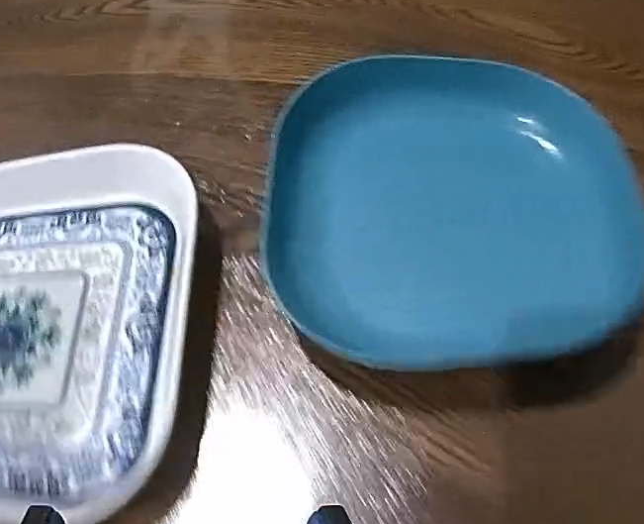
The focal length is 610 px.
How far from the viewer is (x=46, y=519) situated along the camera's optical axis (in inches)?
3.56

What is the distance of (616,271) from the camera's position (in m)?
0.18

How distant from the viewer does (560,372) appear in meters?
0.19

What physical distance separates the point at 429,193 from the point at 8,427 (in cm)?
17.1

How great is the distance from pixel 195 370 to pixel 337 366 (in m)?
0.05

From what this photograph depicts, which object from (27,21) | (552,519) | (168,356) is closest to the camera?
(552,519)

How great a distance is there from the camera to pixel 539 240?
209 millimetres

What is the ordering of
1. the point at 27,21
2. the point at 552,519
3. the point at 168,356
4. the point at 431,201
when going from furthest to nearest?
the point at 27,21 → the point at 431,201 → the point at 168,356 → the point at 552,519

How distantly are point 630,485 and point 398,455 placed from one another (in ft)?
0.25

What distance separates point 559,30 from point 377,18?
9.5 cm

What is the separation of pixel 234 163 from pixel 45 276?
0.09 meters

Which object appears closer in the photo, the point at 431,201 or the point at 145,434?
the point at 145,434

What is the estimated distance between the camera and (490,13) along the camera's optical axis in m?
0.29

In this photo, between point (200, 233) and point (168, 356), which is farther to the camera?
point (200, 233)

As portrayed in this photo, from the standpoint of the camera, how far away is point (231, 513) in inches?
6.56

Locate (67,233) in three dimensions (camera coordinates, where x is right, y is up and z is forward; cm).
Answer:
(-9.9, 1.3, 22.6)

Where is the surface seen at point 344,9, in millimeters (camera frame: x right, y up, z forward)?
(17, 132, 303)

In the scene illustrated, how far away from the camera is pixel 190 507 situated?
168mm

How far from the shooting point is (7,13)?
356mm

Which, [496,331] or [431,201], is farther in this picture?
[431,201]

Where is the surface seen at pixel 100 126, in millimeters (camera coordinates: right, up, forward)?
(-101, 66, 269)

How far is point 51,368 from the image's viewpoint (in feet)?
0.63

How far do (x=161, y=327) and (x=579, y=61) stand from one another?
0.23m
